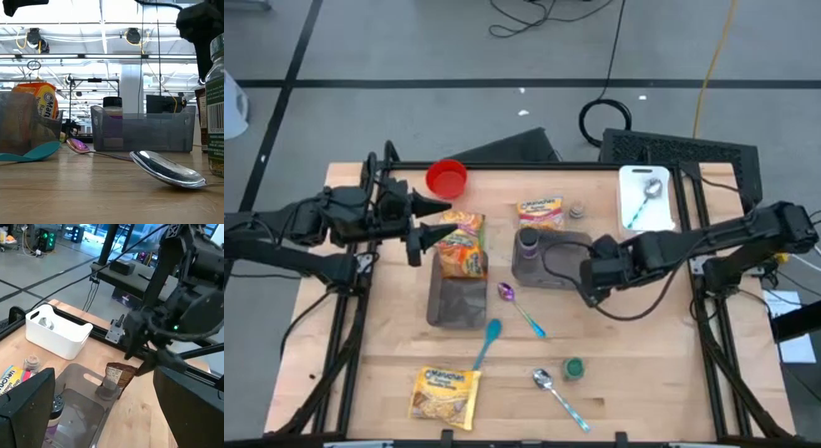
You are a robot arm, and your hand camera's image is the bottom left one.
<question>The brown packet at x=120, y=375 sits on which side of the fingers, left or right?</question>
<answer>Right.</answer>
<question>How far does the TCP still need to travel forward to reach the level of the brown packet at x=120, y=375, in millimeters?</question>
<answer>Around 341 millimeters.</answer>
